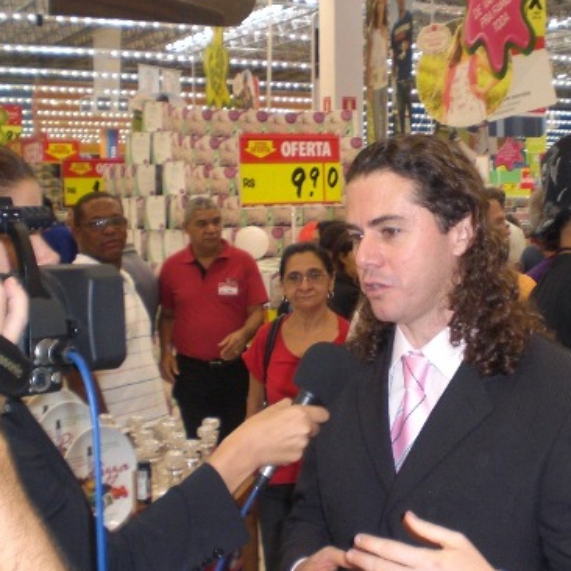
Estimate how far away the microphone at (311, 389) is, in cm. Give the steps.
Opposite edges: (349, 348), (258, 479)
Physical size across the line of sight ≈ 18.9 cm
Size in the image = sqrt((349 - 258)^2 + (479 - 348)^2) = 160 px
Focal length ≈ 1090 px
Depth = focal length * physical size / size in the image = 1090 * 18.9 / 160 = 128.8 cm
